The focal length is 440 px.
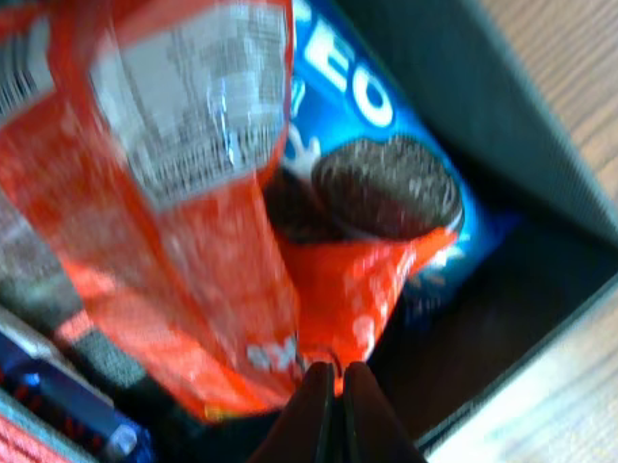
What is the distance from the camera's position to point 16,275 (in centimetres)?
15.2

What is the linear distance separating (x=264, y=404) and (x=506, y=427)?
0.549 ft

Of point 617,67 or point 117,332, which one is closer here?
point 117,332

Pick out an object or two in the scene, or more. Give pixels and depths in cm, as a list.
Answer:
- Oreo packet (359,106): 12.4 cm
- red packet (170,187): 8.9 cm

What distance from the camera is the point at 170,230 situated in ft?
0.306

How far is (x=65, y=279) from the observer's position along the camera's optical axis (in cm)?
15.3

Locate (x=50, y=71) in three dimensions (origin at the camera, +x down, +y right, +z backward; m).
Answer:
(-0.033, -0.054, -0.094)

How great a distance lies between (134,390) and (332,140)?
0.396 feet

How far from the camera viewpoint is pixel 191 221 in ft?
0.298

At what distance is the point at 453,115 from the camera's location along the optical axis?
0.132 metres

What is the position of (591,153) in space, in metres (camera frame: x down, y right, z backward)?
(-0.034, 0.123, -0.183)

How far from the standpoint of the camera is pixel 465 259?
13.9 centimetres

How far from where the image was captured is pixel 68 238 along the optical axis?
11.3cm

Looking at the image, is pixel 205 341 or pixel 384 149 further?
pixel 384 149

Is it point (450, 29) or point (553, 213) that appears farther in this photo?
point (553, 213)

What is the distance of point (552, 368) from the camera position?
0.210 m

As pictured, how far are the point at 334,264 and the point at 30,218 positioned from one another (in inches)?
3.13
